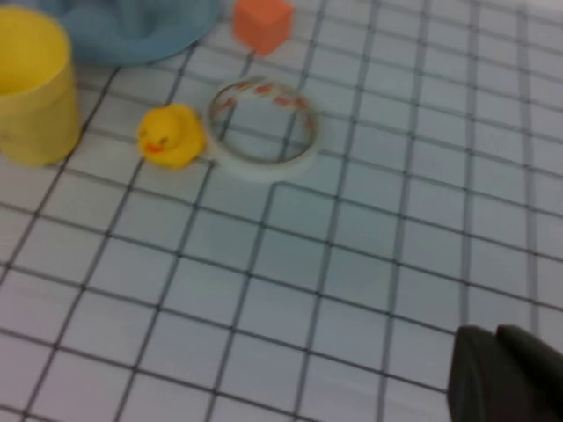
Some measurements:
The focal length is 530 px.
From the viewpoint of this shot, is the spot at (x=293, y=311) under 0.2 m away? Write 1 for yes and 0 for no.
0
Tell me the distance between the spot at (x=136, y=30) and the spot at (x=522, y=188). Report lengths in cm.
35.0 cm
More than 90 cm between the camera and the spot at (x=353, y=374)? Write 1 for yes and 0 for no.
0
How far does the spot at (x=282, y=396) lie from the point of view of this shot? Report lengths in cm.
33.1 cm
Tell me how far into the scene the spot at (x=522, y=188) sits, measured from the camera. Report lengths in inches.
17.4 in
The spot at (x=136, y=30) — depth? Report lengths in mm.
457 mm
